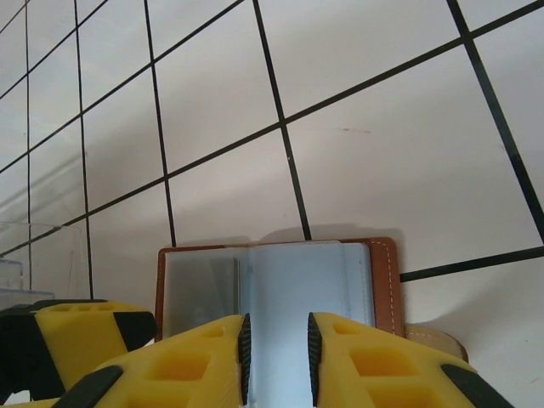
<question>Who's closer to the camera, the spot at pixel <247, 144> or the spot at pixel <352, 307>?</question>
<answer>The closer one is the spot at pixel <352, 307>.</answer>
<question>Given the spot at pixel <255, 86> and the spot at pixel <512, 138>, return the one closer to the camera.</question>
<answer>The closer one is the spot at pixel <512, 138>.</answer>
<question>What is the distance between the spot at pixel <247, 144> and the grey credit card at <200, 293>, measured point to point?</question>
<answer>It comes to 0.096 m.</answer>
<question>I want to know how far the spot at pixel <512, 138> is from the spot at pixel <104, 144>.</question>
<answer>Just about 0.289 m.</answer>
<question>Please give distance of the spot at pixel <45, 291> from the spot at pixel <352, 307>.</question>
<answer>Around 0.291 m.</answer>
